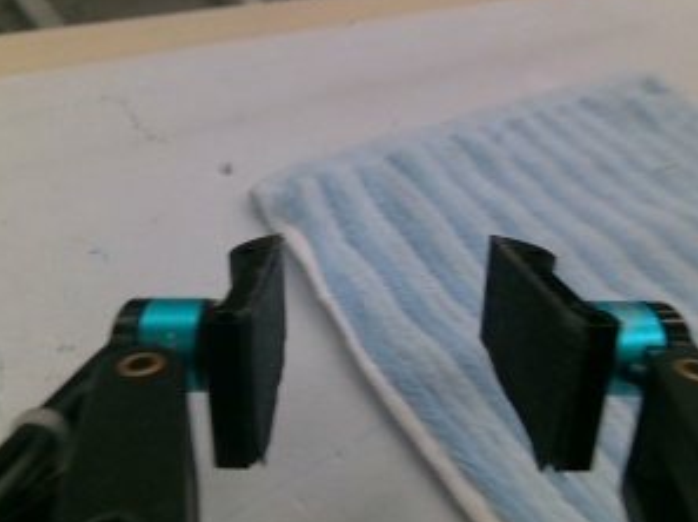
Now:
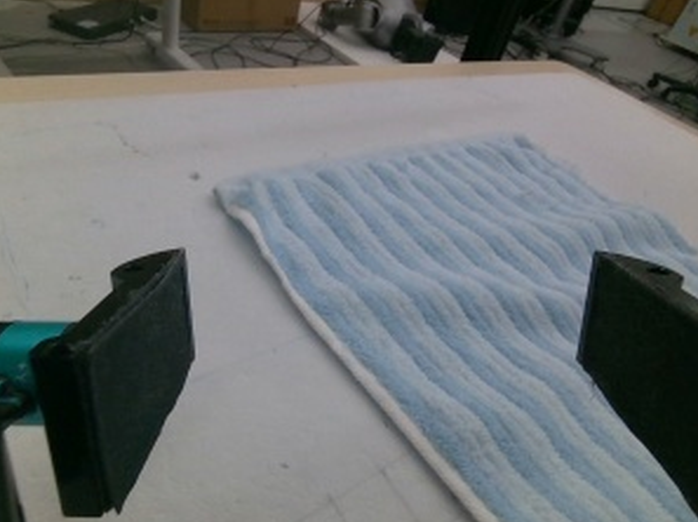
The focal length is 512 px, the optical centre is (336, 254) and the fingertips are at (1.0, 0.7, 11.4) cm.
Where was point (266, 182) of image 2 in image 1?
[320, 177]
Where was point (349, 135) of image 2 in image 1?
[424, 92]
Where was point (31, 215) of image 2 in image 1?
[12, 247]
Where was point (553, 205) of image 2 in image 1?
out of view
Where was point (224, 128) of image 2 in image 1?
[264, 93]
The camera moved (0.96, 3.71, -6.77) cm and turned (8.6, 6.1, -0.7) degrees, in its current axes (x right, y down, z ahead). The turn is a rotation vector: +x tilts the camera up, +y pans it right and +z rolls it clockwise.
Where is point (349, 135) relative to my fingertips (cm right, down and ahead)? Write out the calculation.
Match in image 1: (424, 92)
Lens distortion: small
Without the rotation = (424, 92) rotated by (-8.6, -6.1, 0.7) degrees = (368, 175)
Parallax in y = 175 − 135 = 40 px
Pixels from centre = 175 − 254 = -79 px
Depth = (focal length × move down − pixels from centre × move ahead) / parallax = (512 × 3.71 − (-79) × (-6.77)) / 40 = (1899.52 − 534.83) / 40 = 1364.69 / 40 = 34.1 cm
Right of the camera = (x − centre x) × depth / focal length = (349 − 336) × 34.1 / 512 = 0.9 cm
Down from the camera = (y − centre y) × depth / focal length = (135 − 254) × 34.1 / 512 = -7.9 cm
From the fingertips = (right, down, depth) − fingertips = (0.9, -7.9, 34.1) − (1.0, 0.7, 11.4) = (-0.1, -8.6, 22.7) cm
Between the fingers? no
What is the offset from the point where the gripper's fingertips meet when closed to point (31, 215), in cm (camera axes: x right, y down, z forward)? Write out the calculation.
Match in image 1: (12, 247)
Lens distortion: small
Without the rotation = (12, 247) rotated by (-8.6, -6.1, 0.7) degrees = (-74, 322)
Parallax in y = 322 − 215 = 107 px
Pixels from centre = 322 − 254 = 68 px
Depth = (focal length × move down − pixels from centre × move ahead) / parallax = (512 × 3.71 − 68 × (-6.77)) / 107 = (1899.52 − (-460.36)) / 107 = 2359.88 / 107 = 22.1 cm
Right of the camera = (x − centre x) × depth / focal length = (31 − 336) × 22.1 / 512 = -13.2 cm
Down from the camera = (y − centre y) × depth / focal length = (215 − 254) × 22.1 / 512 = -1.7 cm
From the fingertips = (right, down, depth) − fingertips = (-13.2, -1.7, 22.1) − (1.0, 0.7, 11.4) = (-14.2, -2.4, 10.7) cm
Between the fingers? no
